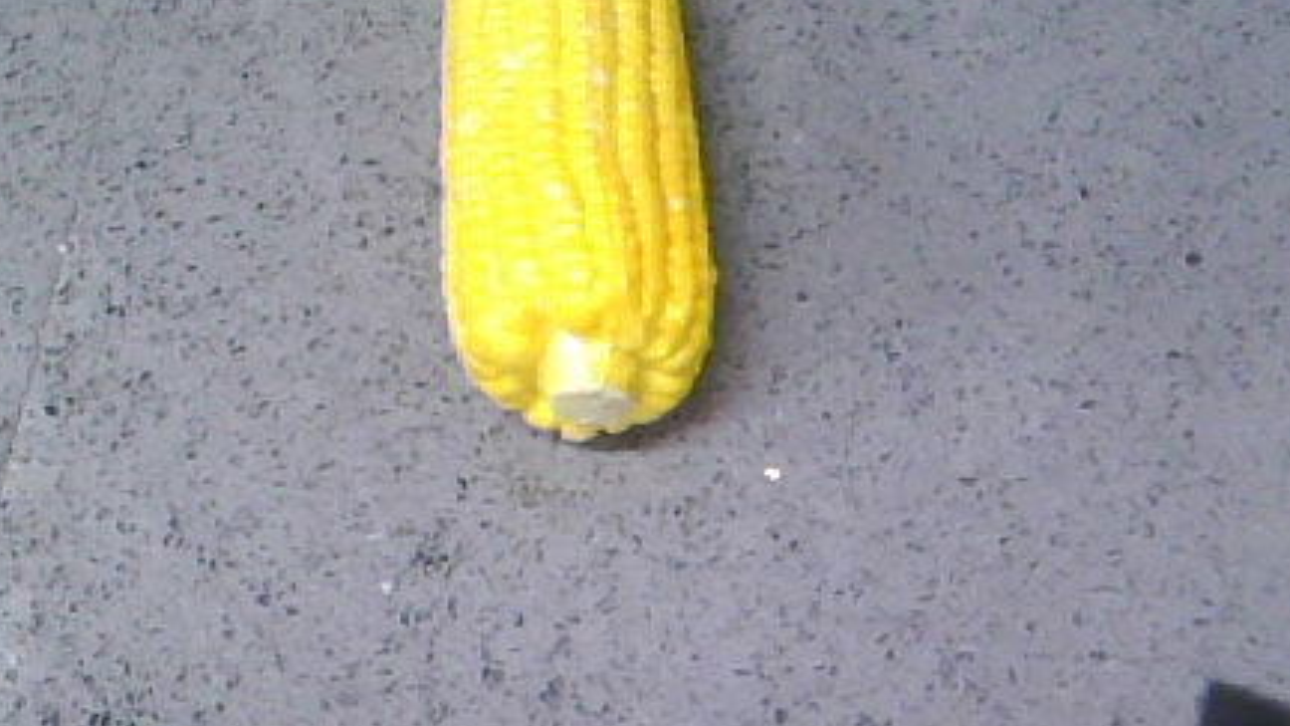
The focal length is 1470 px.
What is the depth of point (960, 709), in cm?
26.6
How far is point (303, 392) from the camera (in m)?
0.29
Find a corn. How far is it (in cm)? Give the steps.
Pixel: (574, 103)
Endpoints: (442, 108), (695, 102)
Apparent size = √((695 − 442)² + (108 − 102)²) = 253 px
Physical size ≈ 4.9 cm
Depth = focal length × physical size / apparent size = 1470 × 4.9 / 253 = 28.5 cm
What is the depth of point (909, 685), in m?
0.27
